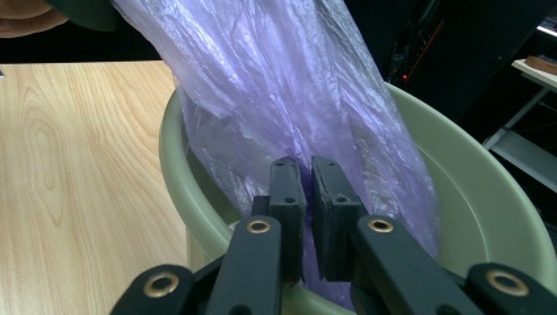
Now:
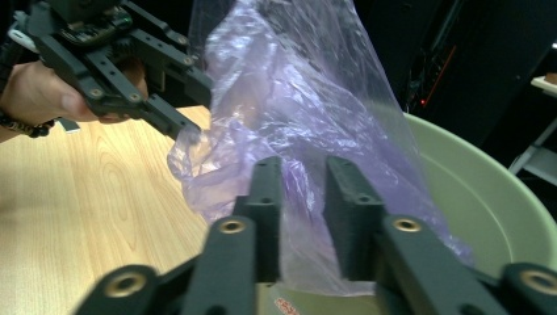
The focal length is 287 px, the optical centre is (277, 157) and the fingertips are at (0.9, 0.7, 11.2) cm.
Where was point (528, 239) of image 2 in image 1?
[507, 237]
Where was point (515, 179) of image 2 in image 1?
[500, 166]
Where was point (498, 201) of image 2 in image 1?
[477, 190]
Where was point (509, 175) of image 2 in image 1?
[492, 161]
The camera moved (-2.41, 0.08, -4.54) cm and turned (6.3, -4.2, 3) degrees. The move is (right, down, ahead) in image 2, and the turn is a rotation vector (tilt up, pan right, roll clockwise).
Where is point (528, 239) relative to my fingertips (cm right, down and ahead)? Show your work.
Same point in image 1: (507, 237)
Lens distortion: small
With the camera's turn undone = (507, 237) rotated by (-6.3, 4.2, -3) degrees = (559, 265)
Shift in x = 559 - 528 = 31 px
Pixels from centre = 559 - 277 = 282 px
Depth = (focal length * move right - pixels from centre * move ahead) / shift = (287 * (-2.41) - 282 * (-4.54)) / 31 = (-691.67 - (-1280.28)) / 31 = 588.61 / 31 = 19.0 cm
Right of the camera: about 16.8 cm
Down from the camera: about 5.5 cm
Offset = (right, down, depth) - fingertips = (16.8, 5.5, 19.0) - (0.9, 0.7, 11.2) = (15.9, 4.8, 7.8) cm
If I closed now, would that point be between the fingertips? no
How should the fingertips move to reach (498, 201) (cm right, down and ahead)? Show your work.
Same point in image 1: (477, 190)
Lens distortion: small
With the camera's turn undone = (477, 190) rotated by (-6.3, 4.2, -3) degrees = (516, 213)
Shift in x = 516 - 498 = 18 px
Pixels from centre = 516 - 277 = 239 px
Depth = (focal length * move right - pixels from centre * move ahead) / shift = (287 * (-2.41) - 239 * (-4.54)) / 18 = (-691.67 - (-1085.06)) / 18 = 393.39 / 18 = 21.9 cm
Right of the camera: about 17.0 cm
Down from the camera: about 3.4 cm
Offset = (right, down, depth) - fingertips = (17.0, 3.4, 21.9) - (0.9, 0.7, 11.2) = (16.1, 2.7, 10.7) cm
If I closed now, would that point be between the fingertips? no
